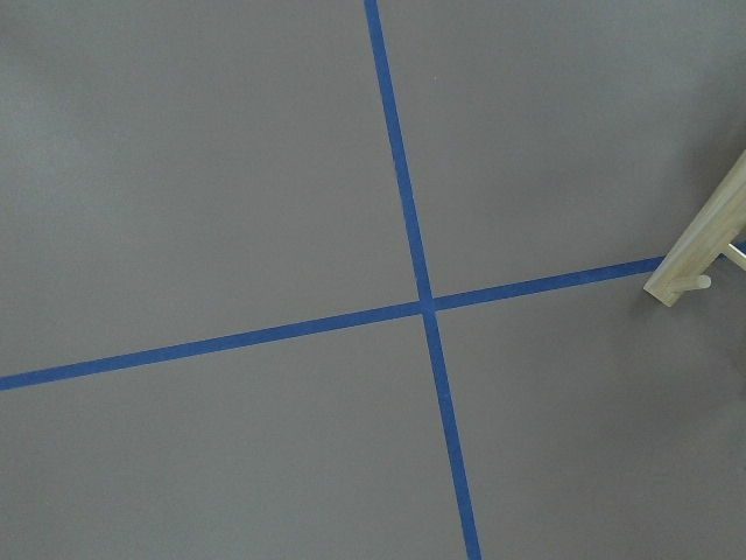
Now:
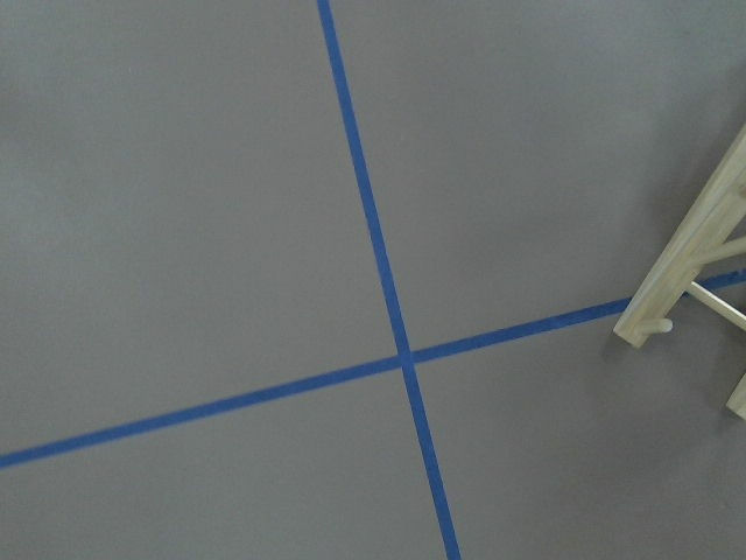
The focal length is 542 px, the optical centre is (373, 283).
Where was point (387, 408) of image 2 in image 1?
[405, 355]
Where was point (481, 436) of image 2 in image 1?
[500, 389]
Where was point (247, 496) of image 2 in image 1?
[256, 435]
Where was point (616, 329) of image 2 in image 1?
[646, 287]
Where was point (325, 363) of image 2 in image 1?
[344, 304]
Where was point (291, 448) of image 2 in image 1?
[304, 389]
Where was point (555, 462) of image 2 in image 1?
[574, 419]
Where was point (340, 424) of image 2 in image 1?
[356, 367]
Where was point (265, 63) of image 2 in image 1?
out of view
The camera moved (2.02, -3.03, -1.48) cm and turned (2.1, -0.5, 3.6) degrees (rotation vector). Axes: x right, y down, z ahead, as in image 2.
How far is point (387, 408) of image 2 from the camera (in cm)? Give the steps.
Match in image 1: (405, 355)
Lens distortion: small
Corrected for the turn = (405, 355) rotated by (-2.1, 0.5, -3.6) degrees = (415, 373)
Shift in y = 373 - 408 = -35 px
Pixels from centre = 373 - 283 = 90 px
Depth = (focal length × move down - pixels from centre × move ahead) / shift = (542 × (-3.03) - 90 × (-1.48)) / (-35) = (-1642.26 - (-133.2)) / (-35) = -1509.06 / (-35) = 43.1 cm
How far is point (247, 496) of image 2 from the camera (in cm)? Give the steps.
Match in image 1: (256, 435)
Lens distortion: small
Corrected for the turn = (256, 435) rotated by (-2.1, 0.5, -3.6) degrees = (270, 463)
Shift in y = 463 - 496 = -33 px
Pixels from centre = 463 - 283 = 180 px
Depth = (focal length × move down - pixels from centre × move ahead) / shift = (542 × (-3.03) - 180 × (-1.48)) / (-33) = (-1642.26 - (-266.4)) / (-33) = -1375.86 / (-33) = 41.7 cm
